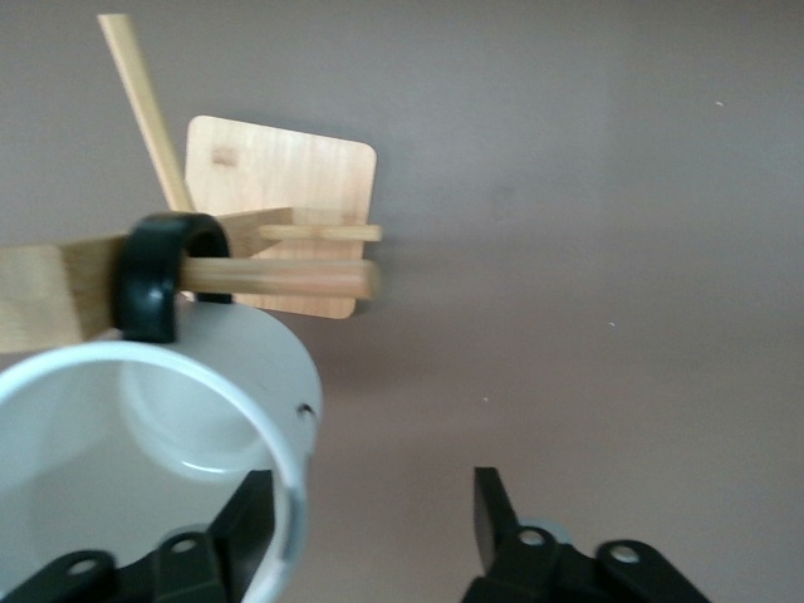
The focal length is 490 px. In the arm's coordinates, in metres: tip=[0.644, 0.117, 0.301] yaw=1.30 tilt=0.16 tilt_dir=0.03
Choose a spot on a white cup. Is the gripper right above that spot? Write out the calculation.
White cup: at (130, 440)
Spot straight below the gripper: (379, 297)
Error right in the image ≈ -0.098 m
Error up in the image ≈ 0.004 m
Image right, in the arm's axes = (cos(yaw), sin(yaw)) = (cos(1.30), sin(1.30)) = (0.267, 0.964)
Image up, in the arm's axes = (-sin(yaw), cos(yaw)) = (-0.964, 0.267)
Move = error right · image right + error up · image up = -0.098 · (0.267, 0.964) + 0.004 · (-0.964, 0.267) = (-0.030, -0.093) m
New position = tip + move = (0.644, 0.117) + (-0.030, -0.093) = (0.614, 0.024) m
Distance to move = √((-0.030)² + (-0.093)²) = 0.098 m
Lined up (within 0.02 m)? 0.098 ≥ 0.02, so no
